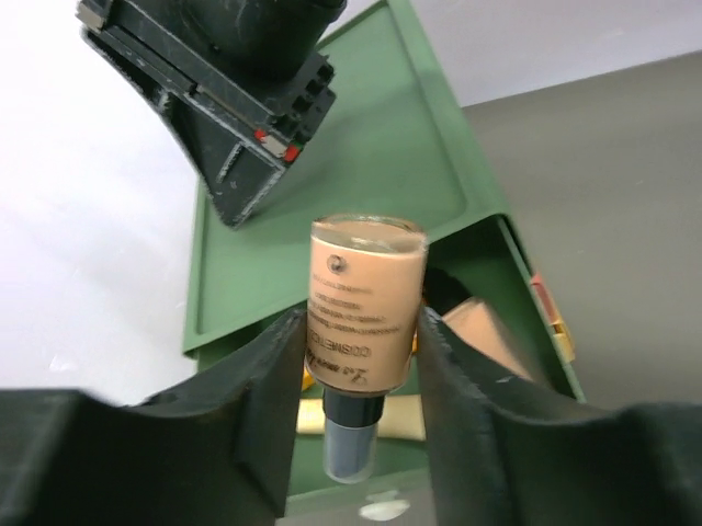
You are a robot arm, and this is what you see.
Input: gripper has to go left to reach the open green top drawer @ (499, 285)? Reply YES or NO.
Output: NO
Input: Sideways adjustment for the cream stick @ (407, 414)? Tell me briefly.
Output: Probably 2.5 cm right.
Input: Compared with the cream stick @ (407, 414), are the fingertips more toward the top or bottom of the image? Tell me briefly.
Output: The fingertips are closer to the top edge than the cream stick @ (407, 414).
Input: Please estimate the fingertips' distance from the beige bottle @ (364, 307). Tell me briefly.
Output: roughly 2.3 cm
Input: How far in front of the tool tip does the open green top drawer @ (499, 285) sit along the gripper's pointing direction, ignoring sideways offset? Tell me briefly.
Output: Close to 4.9 cm.
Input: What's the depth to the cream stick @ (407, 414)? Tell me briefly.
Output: Roughly 21.7 cm from the viewpoint.
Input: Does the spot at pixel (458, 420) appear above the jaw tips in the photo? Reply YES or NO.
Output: NO.
